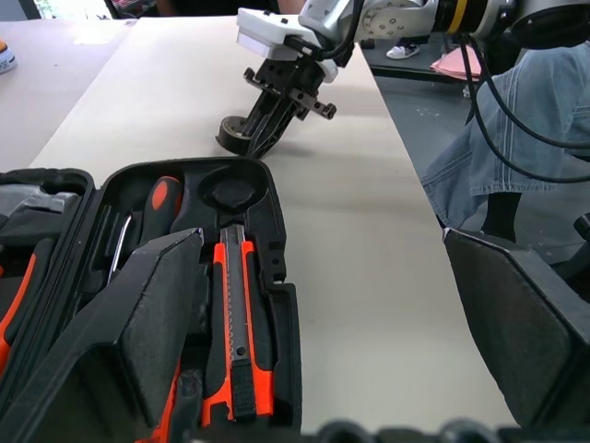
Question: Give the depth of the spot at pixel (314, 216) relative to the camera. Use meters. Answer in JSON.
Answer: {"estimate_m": 0.303}

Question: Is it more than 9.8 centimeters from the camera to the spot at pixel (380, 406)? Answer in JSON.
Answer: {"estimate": true}

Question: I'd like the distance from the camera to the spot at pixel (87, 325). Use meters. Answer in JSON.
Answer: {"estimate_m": 0.061}

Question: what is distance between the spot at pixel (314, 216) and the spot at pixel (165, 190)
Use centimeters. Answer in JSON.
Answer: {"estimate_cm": 12.4}

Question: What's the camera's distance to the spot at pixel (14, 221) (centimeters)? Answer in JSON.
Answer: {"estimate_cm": 27.1}

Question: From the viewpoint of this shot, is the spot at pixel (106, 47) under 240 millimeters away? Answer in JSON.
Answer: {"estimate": false}

